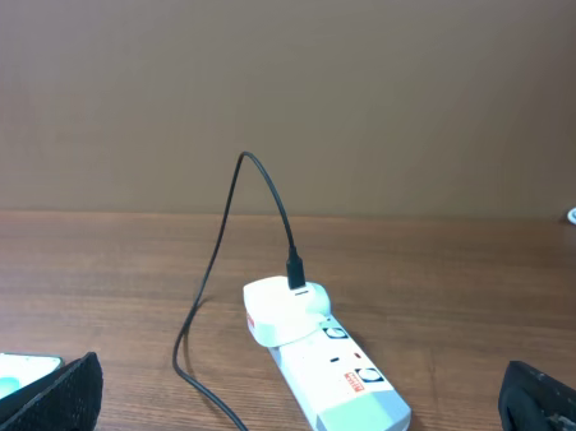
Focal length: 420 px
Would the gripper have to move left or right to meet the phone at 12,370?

left

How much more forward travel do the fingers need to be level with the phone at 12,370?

roughly 0.192 meters

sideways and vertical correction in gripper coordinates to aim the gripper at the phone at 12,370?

left by 0.246 meters, down by 0.183 meters

